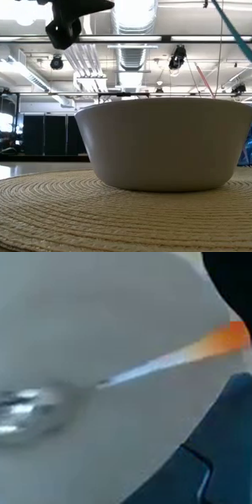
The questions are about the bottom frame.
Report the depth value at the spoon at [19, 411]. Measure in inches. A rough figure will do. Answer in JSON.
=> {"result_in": 13}
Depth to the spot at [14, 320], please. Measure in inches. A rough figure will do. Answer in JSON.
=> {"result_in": 13}
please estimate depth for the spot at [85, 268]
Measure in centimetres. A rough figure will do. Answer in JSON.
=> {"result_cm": 32}
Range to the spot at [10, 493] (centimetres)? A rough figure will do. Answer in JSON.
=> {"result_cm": 31}
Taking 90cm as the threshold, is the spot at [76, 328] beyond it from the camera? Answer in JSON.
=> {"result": false}
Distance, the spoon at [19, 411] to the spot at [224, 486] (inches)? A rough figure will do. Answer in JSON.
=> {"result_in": 11}
